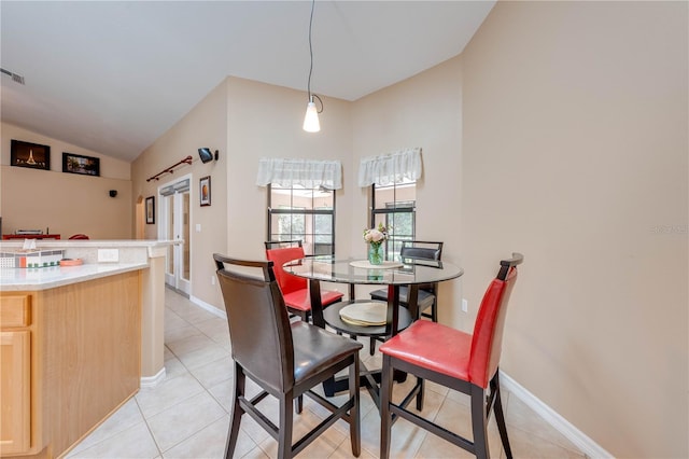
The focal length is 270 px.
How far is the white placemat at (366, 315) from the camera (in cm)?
186.0
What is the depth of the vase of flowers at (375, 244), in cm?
195.8
